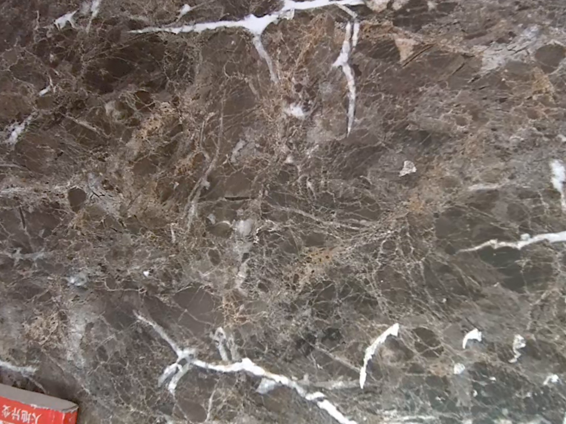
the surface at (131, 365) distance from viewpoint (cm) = 26.6
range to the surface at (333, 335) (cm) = 23.4
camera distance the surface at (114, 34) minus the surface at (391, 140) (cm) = 6.7
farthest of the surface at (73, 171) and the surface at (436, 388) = surface at (73, 171)
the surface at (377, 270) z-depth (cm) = 23.3
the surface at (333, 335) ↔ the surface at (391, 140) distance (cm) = 12.0
